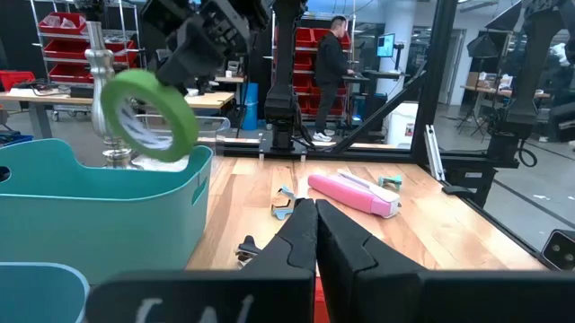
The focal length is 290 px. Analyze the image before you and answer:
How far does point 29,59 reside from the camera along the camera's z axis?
3728 millimetres

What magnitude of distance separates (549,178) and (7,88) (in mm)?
4903

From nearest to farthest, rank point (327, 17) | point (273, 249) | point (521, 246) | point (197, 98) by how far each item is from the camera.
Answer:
point (273, 249), point (521, 246), point (197, 98), point (327, 17)

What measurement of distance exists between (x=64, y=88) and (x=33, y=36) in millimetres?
2316

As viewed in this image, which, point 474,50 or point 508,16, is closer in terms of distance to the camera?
point 508,16

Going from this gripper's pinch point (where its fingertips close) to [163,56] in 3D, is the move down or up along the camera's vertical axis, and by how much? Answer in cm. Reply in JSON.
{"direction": "up", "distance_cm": 16.2}

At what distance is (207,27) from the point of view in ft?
1.06

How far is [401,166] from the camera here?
2.473 ft

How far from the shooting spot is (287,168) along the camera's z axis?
70.6cm

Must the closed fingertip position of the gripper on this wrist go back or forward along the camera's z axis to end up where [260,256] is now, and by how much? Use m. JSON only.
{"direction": "back", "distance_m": 0.044}

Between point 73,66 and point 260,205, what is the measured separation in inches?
173.67

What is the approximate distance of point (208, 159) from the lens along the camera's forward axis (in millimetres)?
372

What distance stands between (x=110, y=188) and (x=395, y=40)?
448.5 centimetres

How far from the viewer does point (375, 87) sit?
3784mm

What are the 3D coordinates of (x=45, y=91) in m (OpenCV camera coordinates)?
(-1.814, -0.543, 2.132)

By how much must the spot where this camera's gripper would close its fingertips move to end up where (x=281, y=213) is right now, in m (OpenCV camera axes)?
(-0.024, 0.065, 0.381)

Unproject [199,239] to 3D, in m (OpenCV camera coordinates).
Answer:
(-0.124, 0.102, 0.395)

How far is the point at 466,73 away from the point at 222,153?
5.06 m

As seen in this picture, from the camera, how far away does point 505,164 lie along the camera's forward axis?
0.79 metres

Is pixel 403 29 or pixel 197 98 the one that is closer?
pixel 197 98

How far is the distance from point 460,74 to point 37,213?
542.6 cm

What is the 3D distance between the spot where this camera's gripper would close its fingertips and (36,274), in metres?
0.19

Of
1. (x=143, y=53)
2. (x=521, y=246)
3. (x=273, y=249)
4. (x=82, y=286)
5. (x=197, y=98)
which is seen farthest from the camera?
(x=143, y=53)

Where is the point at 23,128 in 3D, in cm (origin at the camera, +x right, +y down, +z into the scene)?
(-310.7, -41.4, 335.7)

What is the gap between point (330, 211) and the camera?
93mm

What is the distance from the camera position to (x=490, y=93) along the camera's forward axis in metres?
4.38

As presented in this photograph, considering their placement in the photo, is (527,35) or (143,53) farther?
(143,53)
